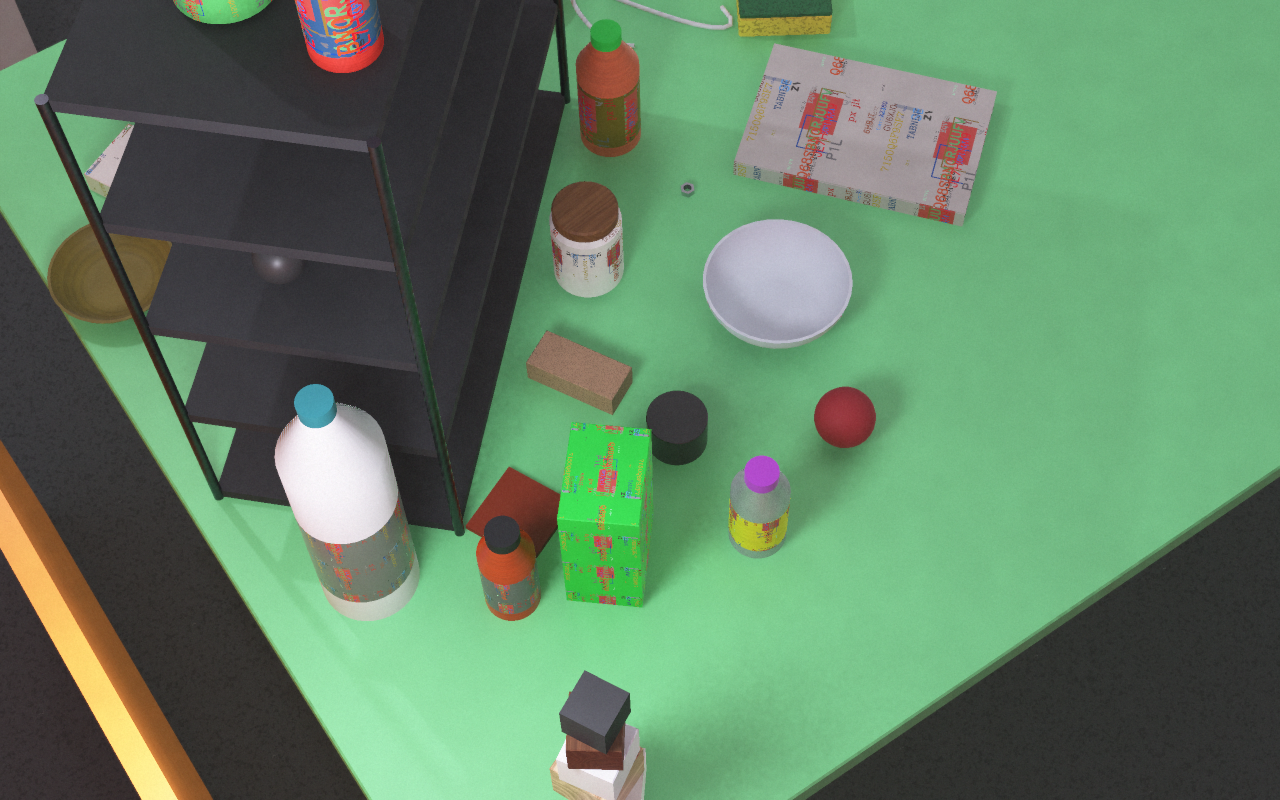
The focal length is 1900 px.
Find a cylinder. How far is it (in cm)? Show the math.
Pixel: (677, 427)
Endpoints: (677, 391), (677, 464)
Size in pixels = 464 - 391 = 73 px
Actual size ~ 6.7 cm
Distance from the camera = focal length * actual size / size in pixels = 1900 * 6.7 / 73 = 174.4 cm
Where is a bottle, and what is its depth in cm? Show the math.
Pixel: (759, 508)
Endpoints: (729, 505), (788, 509)
Size in pixels = sqrt((788 - 729)**2 + (509 - 505)**2) = 59 px
Actual size ~ 5.1 cm
Distance from the camera = focal length * actual size / size in pixels = 1900 * 5.1 / 59 = 164.2 cm
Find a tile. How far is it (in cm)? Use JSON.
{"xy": [520, 505], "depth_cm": 173.7}
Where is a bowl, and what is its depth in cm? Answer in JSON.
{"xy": [94, 281], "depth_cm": 187.3}
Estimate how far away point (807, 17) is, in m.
2.00
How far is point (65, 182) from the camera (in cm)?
194.0
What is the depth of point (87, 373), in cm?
279.5
